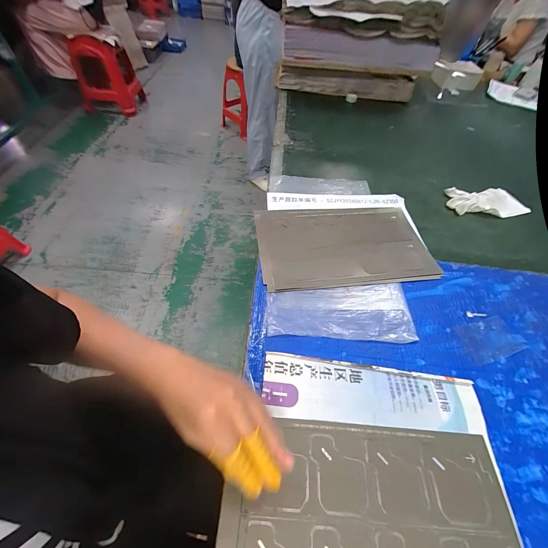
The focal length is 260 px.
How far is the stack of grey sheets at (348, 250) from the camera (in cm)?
48.0
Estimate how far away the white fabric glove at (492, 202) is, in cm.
57.9
